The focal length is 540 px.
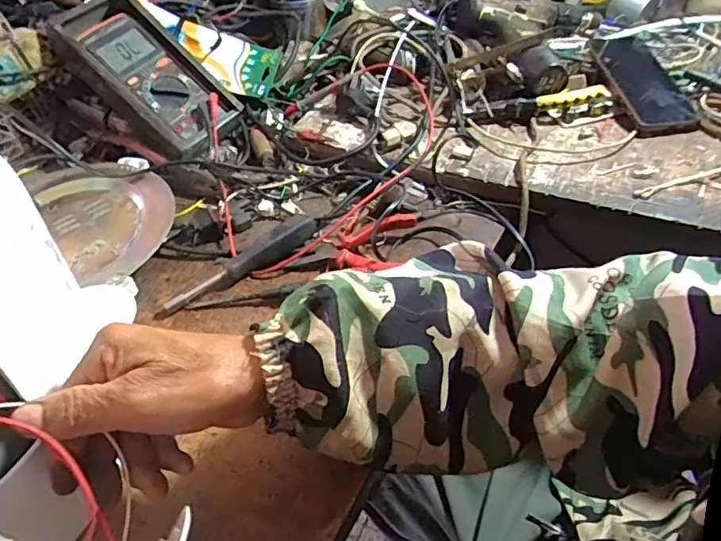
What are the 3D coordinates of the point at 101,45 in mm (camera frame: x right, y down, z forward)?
(-305, -265, 632)

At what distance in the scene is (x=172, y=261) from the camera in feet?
1.775

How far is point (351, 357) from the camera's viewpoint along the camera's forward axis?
315 mm

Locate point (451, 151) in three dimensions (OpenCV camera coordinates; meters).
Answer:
(0.104, -0.136, 0.612)

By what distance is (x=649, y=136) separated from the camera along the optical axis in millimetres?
616

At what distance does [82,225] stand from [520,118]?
0.513 meters

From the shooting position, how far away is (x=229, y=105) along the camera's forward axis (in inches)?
26.39

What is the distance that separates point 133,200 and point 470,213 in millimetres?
367

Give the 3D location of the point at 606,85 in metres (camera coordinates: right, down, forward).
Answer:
(0.302, -0.228, 0.659)

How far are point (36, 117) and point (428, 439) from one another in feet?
2.119

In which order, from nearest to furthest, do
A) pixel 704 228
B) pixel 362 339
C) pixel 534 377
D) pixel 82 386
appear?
pixel 82 386 < pixel 362 339 < pixel 534 377 < pixel 704 228

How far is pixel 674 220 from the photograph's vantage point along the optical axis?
518 mm

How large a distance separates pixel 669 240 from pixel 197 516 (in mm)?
485

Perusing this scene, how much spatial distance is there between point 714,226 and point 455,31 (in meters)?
0.424

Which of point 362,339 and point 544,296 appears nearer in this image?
point 362,339

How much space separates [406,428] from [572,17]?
26.99 inches

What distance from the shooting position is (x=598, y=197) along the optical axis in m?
0.546

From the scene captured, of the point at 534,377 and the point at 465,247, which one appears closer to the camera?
the point at 534,377

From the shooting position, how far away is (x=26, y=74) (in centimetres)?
61.0

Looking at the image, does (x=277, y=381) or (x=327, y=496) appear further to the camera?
(x=327, y=496)

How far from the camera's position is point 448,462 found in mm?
361

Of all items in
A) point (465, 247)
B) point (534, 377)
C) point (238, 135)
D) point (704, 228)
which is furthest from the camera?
point (238, 135)

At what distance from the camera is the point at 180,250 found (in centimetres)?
54.7
